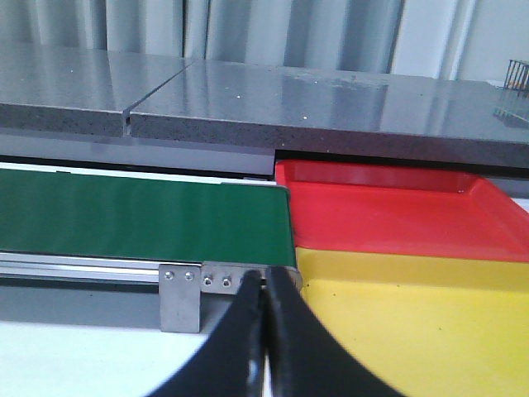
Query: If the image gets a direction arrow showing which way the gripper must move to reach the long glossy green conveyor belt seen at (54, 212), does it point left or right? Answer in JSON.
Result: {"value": "left"}
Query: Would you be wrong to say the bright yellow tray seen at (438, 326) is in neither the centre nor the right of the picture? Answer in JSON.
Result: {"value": "yes"}
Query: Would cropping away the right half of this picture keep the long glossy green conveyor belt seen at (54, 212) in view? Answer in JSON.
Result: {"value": "yes"}
